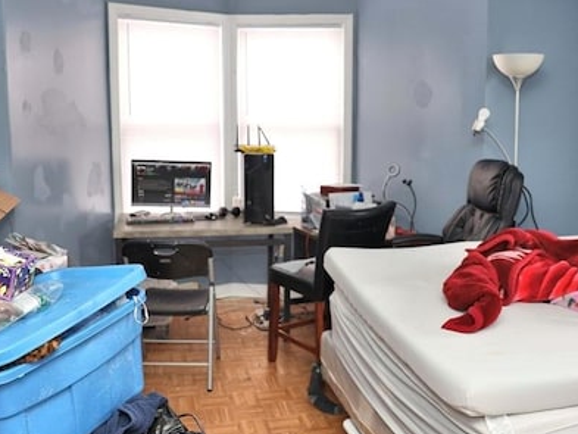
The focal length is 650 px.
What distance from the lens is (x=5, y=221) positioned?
3.36m

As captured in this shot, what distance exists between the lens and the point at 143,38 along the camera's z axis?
464cm

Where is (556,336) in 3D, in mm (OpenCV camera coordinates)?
(809, 360, 1947)

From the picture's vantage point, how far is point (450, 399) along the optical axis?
5.55ft

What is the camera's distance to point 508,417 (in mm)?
1665

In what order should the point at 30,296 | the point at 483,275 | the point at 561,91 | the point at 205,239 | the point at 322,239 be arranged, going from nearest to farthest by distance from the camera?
1. the point at 30,296
2. the point at 483,275
3. the point at 322,239
4. the point at 561,91
5. the point at 205,239

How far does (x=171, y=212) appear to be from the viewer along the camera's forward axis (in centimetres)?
455

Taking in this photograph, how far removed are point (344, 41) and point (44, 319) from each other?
153 inches

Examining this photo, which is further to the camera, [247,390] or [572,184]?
[572,184]

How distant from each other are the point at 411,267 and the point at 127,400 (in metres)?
1.43

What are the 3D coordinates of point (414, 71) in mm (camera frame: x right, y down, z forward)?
(862, -1004, 4428)

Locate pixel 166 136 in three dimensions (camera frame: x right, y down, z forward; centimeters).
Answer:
(-89, -59, 481)

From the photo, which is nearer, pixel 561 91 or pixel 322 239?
pixel 322 239

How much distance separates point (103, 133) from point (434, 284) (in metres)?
2.84

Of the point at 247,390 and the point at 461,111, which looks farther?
the point at 461,111

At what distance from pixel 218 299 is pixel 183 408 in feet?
5.83

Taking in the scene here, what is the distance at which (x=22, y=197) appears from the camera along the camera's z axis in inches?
135

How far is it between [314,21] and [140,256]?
2405 millimetres

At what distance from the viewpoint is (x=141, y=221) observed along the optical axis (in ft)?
14.3

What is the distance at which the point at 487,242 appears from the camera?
2.65 meters

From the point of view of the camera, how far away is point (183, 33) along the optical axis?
478cm

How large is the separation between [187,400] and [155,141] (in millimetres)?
2129

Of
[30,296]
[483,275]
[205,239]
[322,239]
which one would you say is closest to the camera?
[30,296]
